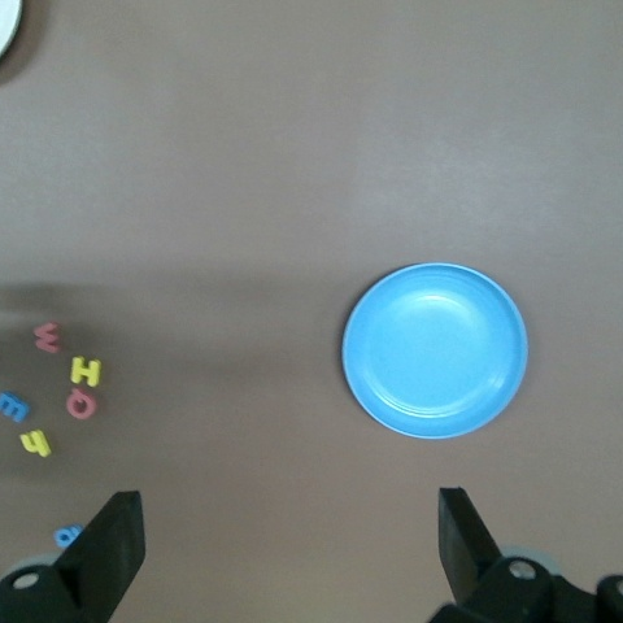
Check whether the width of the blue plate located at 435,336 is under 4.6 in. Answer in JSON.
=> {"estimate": false}
